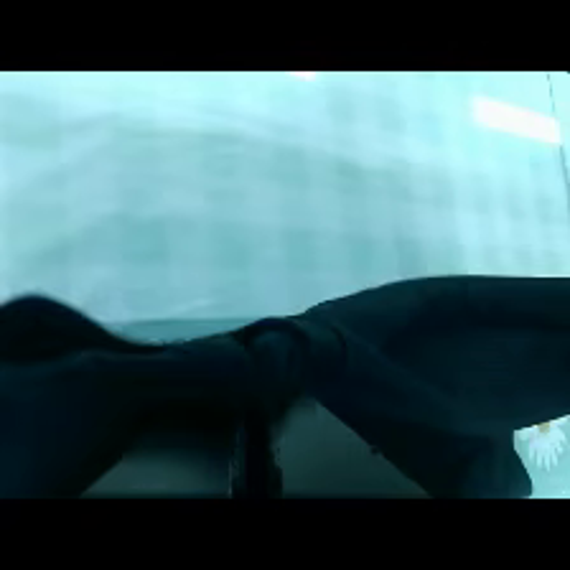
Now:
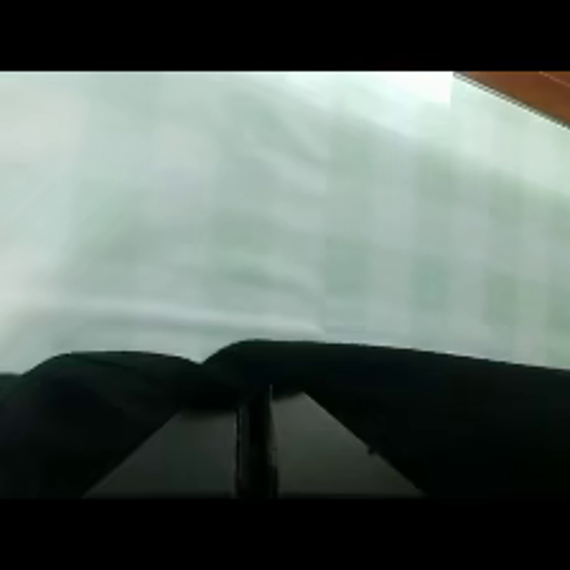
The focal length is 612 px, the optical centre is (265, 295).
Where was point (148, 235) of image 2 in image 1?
out of view
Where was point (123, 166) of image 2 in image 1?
out of view
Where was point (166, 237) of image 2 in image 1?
out of view
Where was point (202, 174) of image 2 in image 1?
out of view
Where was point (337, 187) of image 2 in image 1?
out of view
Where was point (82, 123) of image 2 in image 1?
out of view
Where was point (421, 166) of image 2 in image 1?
out of view
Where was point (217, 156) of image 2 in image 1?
out of view
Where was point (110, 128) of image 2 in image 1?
out of view
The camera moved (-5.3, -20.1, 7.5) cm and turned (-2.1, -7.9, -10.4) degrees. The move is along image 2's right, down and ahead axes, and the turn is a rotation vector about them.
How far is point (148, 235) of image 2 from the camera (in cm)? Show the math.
Same point in image 1: out of view, so can't triangulate
Depth ≈ 33.4 cm
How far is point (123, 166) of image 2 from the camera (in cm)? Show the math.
Same point in image 1: out of view, so can't triangulate
Depth ≈ 32.8 cm
